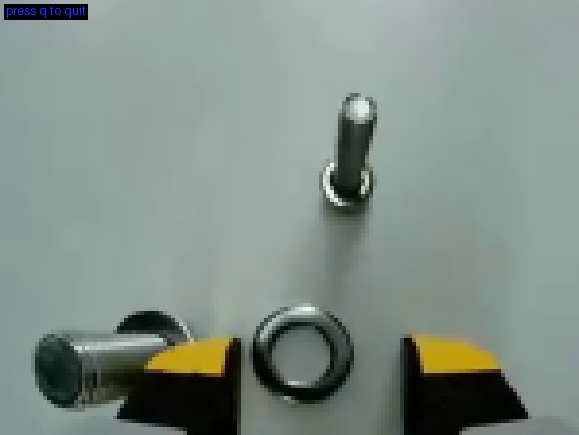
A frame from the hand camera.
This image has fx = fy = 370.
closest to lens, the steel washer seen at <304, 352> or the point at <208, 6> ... the steel washer seen at <304, 352>
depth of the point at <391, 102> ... 157mm
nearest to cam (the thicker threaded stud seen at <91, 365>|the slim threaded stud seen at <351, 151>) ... the thicker threaded stud
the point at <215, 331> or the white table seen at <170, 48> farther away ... the white table seen at <170, 48>
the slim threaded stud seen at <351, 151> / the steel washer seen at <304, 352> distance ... 76mm
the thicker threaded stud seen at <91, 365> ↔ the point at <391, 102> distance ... 153mm
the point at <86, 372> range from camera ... 69mm
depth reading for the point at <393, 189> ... 146mm
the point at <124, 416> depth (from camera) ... 70mm
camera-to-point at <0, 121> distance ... 179mm
